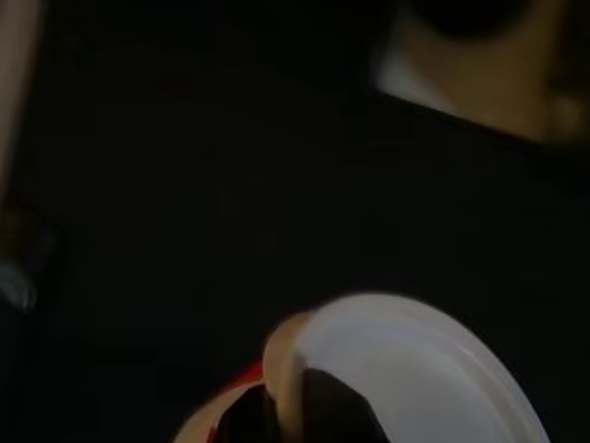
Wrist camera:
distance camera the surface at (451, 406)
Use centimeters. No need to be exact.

Maybe 14 centimetres.

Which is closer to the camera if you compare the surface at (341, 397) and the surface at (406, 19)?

The surface at (341, 397) is the nearer one.

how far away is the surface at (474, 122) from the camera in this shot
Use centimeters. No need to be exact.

It's roughly 61 centimetres from the lens.

